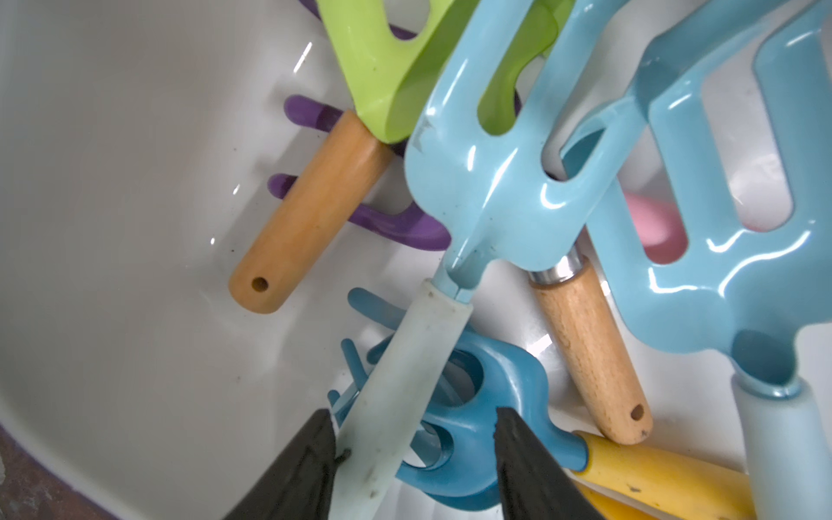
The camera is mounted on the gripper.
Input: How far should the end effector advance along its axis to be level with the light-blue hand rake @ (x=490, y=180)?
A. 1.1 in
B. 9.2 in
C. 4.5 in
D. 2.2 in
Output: A
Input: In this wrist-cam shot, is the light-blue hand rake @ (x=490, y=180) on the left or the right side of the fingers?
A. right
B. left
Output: A
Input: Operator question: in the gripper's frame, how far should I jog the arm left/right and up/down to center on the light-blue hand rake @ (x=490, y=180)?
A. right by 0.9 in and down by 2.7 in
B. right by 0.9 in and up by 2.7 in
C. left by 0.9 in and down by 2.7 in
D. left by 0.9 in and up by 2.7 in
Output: B
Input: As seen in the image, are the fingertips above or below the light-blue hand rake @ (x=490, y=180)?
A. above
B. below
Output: B
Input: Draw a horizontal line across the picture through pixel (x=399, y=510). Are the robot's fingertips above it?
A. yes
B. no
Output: A
